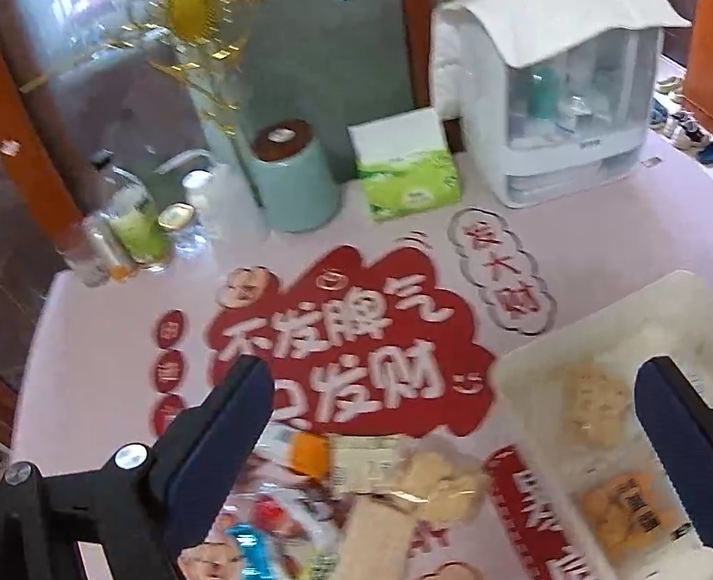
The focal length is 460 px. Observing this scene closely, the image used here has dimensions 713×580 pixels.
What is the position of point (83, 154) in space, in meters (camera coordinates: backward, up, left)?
(-0.619, 0.192, 0.445)

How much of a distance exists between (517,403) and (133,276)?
0.59m

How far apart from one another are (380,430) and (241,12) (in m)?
0.54

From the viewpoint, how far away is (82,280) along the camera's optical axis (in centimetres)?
68.7

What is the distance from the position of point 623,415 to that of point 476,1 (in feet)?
1.49

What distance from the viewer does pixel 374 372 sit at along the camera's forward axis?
1.640 feet

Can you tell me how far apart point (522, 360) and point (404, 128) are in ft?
1.22

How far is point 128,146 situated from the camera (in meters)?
0.63

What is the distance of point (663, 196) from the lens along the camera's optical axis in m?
0.56

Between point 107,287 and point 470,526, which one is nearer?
point 470,526

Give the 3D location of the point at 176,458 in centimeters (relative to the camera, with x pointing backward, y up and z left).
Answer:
(-8.1, -3.3, 3.6)

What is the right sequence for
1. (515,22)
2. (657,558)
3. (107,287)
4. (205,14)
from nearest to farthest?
(657,558)
(515,22)
(205,14)
(107,287)

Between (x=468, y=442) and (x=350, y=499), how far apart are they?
12.8 centimetres

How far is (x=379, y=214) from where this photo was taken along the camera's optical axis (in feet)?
2.07

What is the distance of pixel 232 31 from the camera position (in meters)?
0.54

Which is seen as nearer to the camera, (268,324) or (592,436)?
(592,436)

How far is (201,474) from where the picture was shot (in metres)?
0.08

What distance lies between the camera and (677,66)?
6.807 ft

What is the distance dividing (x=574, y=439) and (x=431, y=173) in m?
0.39

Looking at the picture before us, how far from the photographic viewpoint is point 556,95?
0.49 meters

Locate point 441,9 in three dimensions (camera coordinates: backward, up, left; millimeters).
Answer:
(-480, 340, -92)

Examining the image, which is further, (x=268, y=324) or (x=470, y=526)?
(x=268, y=324)

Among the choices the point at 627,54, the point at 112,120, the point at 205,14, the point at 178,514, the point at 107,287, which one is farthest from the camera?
the point at 107,287
